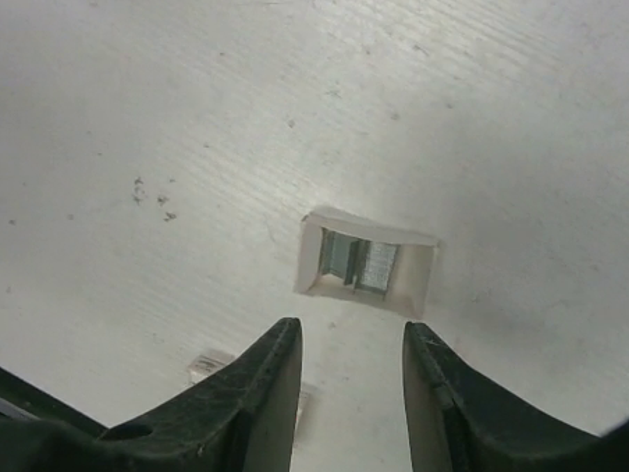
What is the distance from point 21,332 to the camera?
26.7 centimetres

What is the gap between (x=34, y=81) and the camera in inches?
9.24

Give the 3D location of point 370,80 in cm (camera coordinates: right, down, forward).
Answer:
(2.1, -5.7, 20.3)

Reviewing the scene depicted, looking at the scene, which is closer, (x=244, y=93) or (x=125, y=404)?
(x=244, y=93)

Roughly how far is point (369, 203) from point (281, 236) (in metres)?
0.039

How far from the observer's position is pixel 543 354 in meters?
0.211

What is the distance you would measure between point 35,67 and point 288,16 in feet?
0.353

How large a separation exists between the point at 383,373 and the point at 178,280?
0.097 m

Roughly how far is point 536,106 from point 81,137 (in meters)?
0.180

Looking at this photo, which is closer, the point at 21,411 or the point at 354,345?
the point at 354,345

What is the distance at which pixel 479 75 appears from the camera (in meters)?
0.194

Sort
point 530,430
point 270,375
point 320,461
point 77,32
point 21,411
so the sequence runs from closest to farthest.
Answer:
point 530,430 → point 270,375 → point 77,32 → point 320,461 → point 21,411

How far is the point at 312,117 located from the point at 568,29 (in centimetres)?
9.6

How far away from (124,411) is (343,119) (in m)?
0.172

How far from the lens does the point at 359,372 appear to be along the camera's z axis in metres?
0.232

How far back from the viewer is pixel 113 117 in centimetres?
23.0

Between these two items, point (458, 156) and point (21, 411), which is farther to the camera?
point (21, 411)

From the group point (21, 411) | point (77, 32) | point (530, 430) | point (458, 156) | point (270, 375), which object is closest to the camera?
point (530, 430)

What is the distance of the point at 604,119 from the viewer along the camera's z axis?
0.187 metres

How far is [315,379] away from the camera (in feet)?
0.780

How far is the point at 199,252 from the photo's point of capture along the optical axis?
0.774ft

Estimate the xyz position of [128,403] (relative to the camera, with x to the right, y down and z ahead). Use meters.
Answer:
(-0.088, 0.079, 0.263)

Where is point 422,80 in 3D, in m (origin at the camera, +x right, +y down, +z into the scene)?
(0.039, -0.057, 0.199)
